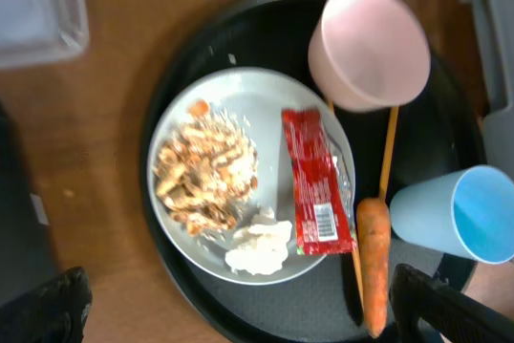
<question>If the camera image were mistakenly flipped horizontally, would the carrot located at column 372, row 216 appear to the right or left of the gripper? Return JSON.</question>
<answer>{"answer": "left"}</answer>
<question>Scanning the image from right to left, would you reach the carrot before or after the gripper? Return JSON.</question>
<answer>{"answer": "before"}</answer>
